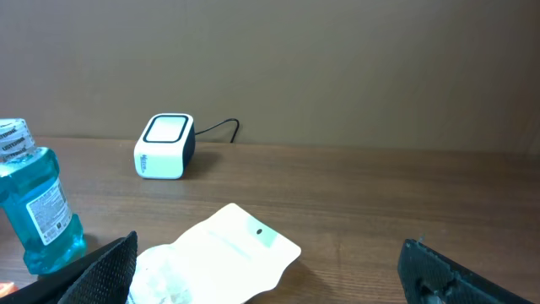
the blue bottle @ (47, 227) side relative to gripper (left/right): left
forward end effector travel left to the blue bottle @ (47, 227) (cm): 15.9
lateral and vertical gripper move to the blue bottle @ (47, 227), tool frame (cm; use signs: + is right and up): -23.9, -12.6
